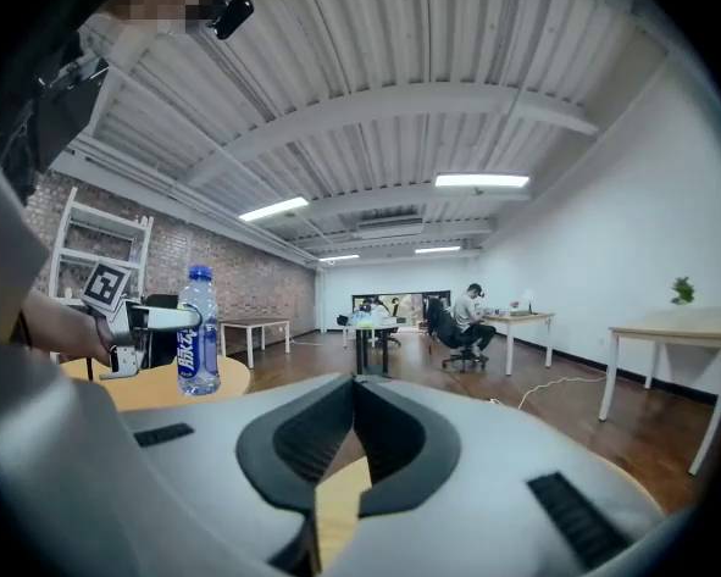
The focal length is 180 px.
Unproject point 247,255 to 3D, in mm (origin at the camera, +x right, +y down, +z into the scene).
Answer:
(-2343, -679, 3433)

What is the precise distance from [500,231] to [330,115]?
13.361 ft

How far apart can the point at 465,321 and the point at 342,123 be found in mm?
2712

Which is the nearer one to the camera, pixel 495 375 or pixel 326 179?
pixel 495 375

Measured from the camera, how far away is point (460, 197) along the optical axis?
8.248ft

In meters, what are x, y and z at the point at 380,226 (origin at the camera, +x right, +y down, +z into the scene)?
(0.394, -1.241, 3.591)

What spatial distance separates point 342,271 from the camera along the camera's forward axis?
19.266 feet

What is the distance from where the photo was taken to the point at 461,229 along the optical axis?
3981mm

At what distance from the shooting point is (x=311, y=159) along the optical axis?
80.34 inches

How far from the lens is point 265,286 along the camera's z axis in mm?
3985

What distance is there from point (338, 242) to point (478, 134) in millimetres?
3691

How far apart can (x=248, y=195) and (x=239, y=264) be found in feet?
4.398

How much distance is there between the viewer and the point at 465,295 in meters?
2.513

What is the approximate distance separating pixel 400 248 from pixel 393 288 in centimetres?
120.6

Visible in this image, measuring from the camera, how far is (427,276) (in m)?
5.297

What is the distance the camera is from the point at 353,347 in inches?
162.39

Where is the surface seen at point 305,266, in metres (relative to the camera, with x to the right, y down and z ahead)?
(-1.811, -0.725, 5.945)

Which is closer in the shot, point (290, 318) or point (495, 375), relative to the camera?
point (495, 375)

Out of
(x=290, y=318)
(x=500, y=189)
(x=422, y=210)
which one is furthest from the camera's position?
(x=290, y=318)

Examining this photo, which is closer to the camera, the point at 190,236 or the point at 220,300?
the point at 190,236

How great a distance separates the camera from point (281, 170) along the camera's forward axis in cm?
217.5

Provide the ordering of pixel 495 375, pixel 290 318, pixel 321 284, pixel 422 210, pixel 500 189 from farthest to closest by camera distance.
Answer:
pixel 321 284, pixel 290 318, pixel 422 210, pixel 500 189, pixel 495 375

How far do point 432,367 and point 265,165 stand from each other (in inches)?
144.61
